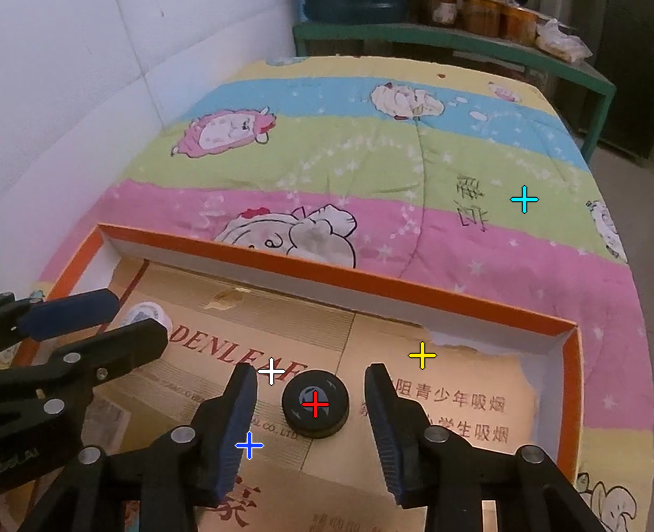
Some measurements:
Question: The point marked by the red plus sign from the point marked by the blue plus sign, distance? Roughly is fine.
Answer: about 0.04 meters

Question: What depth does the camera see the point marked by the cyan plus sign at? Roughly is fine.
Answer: about 0.22 meters

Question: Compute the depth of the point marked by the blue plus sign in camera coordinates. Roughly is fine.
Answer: about 0.13 meters

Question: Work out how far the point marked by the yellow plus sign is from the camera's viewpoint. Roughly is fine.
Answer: about 0.15 meters

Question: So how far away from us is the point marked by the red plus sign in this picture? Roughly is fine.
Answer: about 0.13 meters

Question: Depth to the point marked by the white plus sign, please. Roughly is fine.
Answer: about 0.15 meters

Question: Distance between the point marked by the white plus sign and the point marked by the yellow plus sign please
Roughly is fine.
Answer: about 0.07 meters

